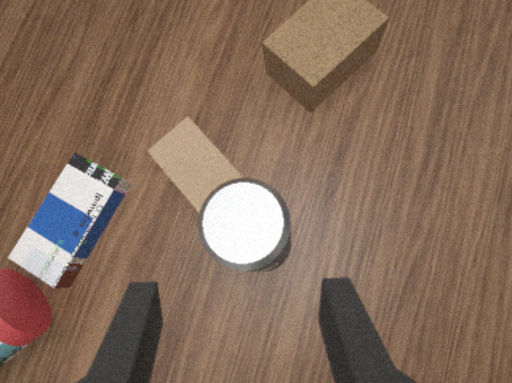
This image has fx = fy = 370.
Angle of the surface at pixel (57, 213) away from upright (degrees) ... 90
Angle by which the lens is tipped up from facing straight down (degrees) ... 14
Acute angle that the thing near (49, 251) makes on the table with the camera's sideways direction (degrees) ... 62
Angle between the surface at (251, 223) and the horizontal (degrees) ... 0
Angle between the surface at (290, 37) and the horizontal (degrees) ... 0
